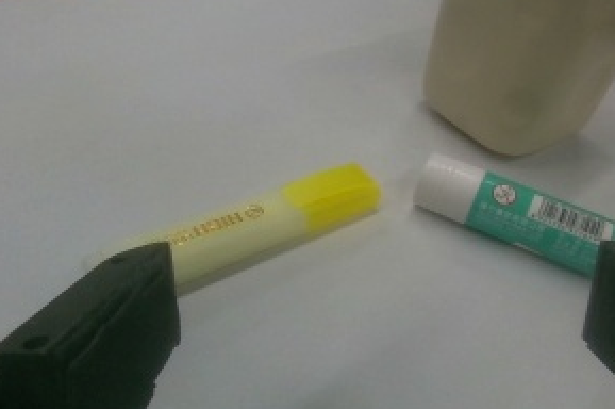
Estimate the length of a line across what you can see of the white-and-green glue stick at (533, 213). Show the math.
Actual span ≈ 2.3 cm
Edges: (521, 247), (541, 195)
Span in the image = √((541 - 521)² + (247 - 195)²) = 56 px
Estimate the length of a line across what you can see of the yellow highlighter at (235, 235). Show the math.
Actual span ≈ 2.3 cm
Edges: (226, 206), (244, 259)
Span in the image = √((244 - 226)² + (259 - 206)²) = 56 px
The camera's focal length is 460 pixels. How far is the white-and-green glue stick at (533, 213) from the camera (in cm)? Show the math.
Distance = focal length × actual span / span in the image = 460 × 2.3 / 56 = 18.9 cm
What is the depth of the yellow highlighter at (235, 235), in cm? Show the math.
Distance = focal length × actual span / span in the image = 460 × 2.3 / 56 = 18.9 cm
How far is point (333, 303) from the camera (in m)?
0.177
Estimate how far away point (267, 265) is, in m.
0.186
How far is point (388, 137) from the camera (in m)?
0.255
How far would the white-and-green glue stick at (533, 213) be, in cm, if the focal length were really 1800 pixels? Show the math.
Distance = focal length × actual span / span in the image = 1800 × 2.3 / 56 = 73.9 cm
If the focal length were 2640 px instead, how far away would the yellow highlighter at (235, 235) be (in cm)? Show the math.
Distance = focal length × actual span / span in the image = 2640 × 2.3 / 56 = 108.4 cm
